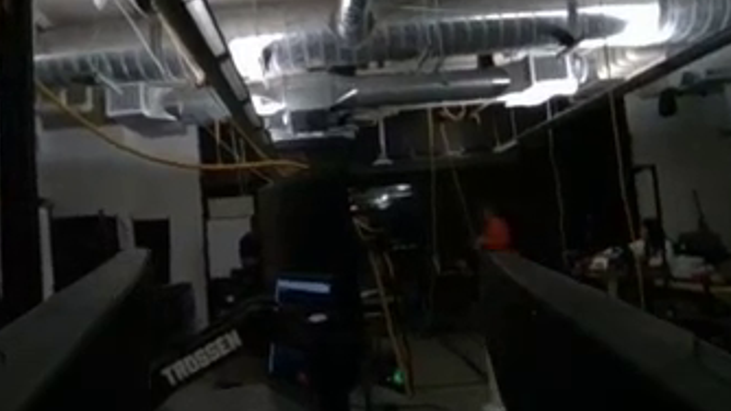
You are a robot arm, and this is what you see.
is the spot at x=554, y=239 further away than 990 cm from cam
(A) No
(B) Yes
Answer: (A) No
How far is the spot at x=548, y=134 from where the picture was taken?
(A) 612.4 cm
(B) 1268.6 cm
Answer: (A) 612.4 cm
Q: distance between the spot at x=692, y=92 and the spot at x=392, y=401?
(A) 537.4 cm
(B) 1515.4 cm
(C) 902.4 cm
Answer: (A) 537.4 cm
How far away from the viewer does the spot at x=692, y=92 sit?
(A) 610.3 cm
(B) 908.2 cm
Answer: (A) 610.3 cm
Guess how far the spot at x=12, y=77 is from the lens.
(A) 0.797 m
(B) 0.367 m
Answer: (A) 0.797 m
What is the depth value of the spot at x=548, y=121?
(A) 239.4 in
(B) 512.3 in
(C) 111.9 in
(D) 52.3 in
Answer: (A) 239.4 in
